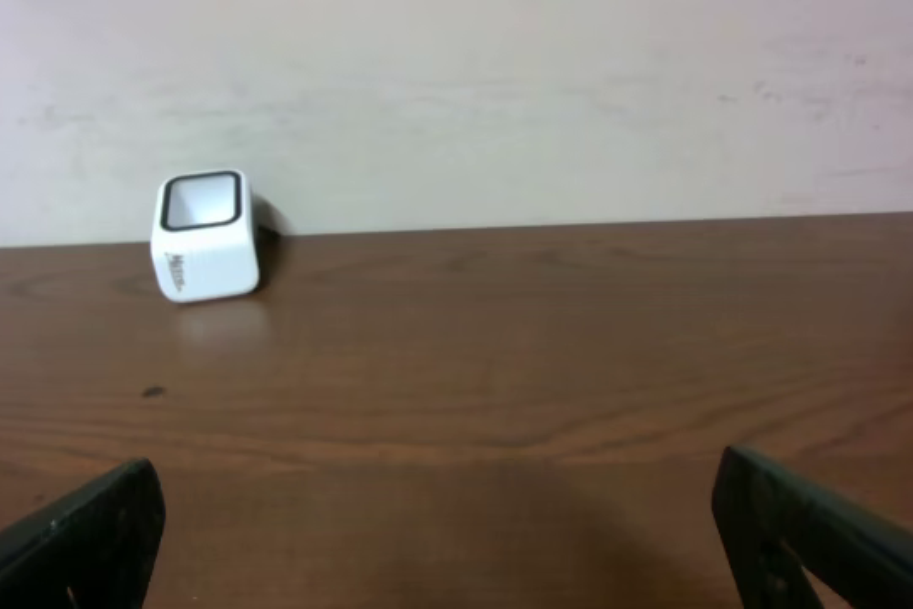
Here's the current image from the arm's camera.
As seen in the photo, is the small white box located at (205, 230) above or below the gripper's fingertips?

The small white box located at (205, 230) appears above the gripper's fingertips in the photo.

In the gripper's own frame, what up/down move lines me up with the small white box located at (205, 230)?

Move the gripper 6.9 cm down.

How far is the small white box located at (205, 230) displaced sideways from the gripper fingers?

It's 19.5 cm to the left.

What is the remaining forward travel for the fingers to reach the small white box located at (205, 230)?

38.2 cm from the fingertips.

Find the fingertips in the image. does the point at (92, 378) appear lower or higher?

In the image, the point at (92, 378) appears higher than the fingertips.

